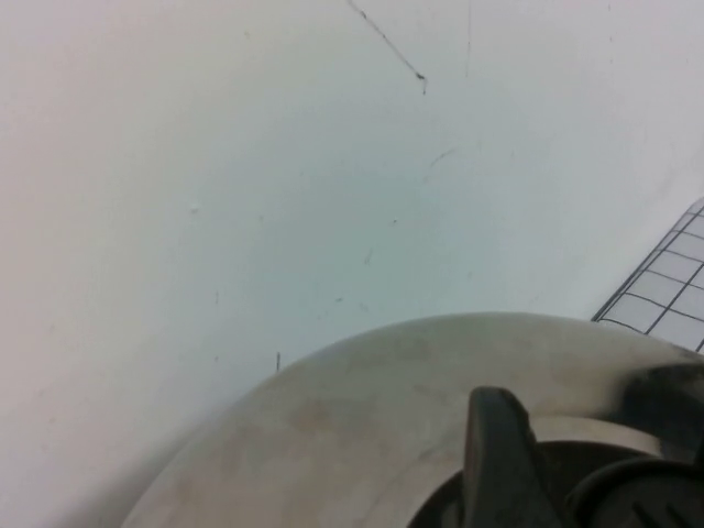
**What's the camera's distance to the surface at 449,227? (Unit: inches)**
The surface at 449,227 sits about 14.3 in away.

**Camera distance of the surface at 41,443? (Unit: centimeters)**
Roughly 20.9 cm from the viewpoint.

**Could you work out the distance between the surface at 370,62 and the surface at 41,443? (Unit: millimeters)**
Roughly 190 mm in a straight line.

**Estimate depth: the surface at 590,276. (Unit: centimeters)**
55.6 cm or so.

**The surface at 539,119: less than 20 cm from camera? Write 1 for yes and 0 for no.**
0

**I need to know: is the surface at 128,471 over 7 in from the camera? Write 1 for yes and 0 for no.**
1

